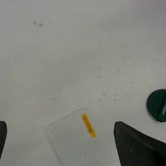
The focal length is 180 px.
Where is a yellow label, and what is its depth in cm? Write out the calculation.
Location: (88, 124)
Edge pixels: (82, 113), (94, 137)
Span in the image = √((94 - 82)² + (137 - 113)²) = 27 px
Physical span ≈ 4.0 cm
Distance = focal length × physical span / span in the image = 180 × 4.0 / 27 = 26.7 cm
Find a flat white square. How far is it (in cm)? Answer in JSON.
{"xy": [74, 142], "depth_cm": 27.9}
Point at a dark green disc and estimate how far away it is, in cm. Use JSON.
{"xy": [164, 105], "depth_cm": 28.0}
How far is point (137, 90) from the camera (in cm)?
29.3
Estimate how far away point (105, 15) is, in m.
0.307
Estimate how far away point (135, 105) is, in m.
0.291
